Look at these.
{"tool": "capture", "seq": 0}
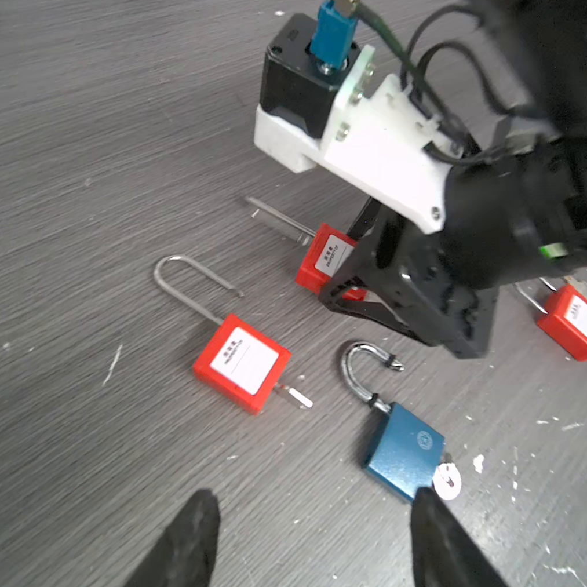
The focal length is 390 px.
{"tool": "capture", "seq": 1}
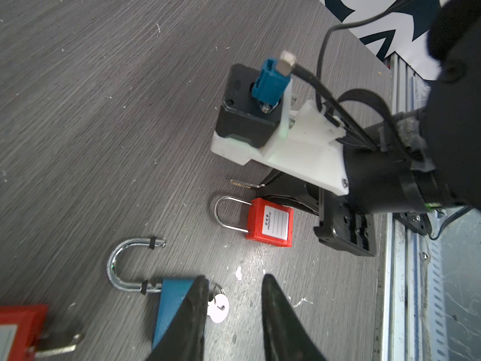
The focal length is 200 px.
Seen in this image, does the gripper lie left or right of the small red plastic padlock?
Left
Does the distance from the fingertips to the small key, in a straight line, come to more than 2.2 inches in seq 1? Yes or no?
Yes
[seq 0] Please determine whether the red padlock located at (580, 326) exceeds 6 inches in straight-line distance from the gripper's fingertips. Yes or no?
Yes
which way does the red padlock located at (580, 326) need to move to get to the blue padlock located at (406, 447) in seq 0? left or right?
Left
